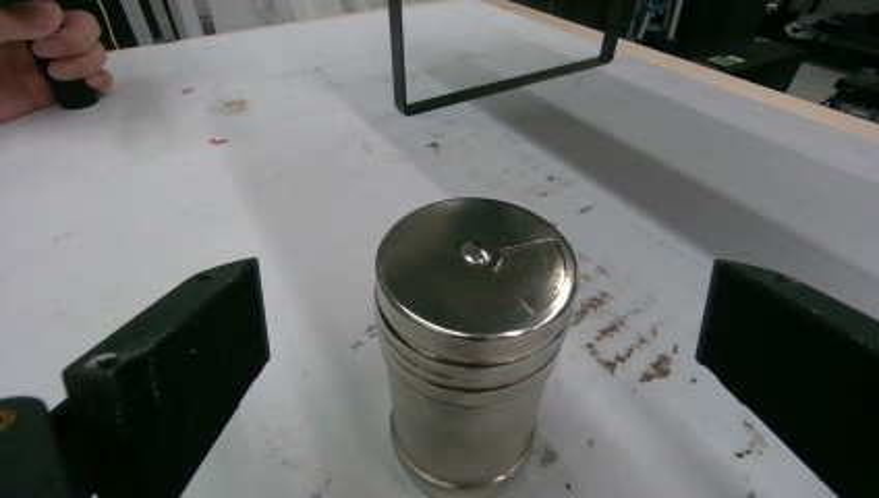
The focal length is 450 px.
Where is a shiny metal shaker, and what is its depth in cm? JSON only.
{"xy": [473, 262], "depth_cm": 8.8}
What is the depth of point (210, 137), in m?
0.288
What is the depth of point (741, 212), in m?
0.232
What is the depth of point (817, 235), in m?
0.218
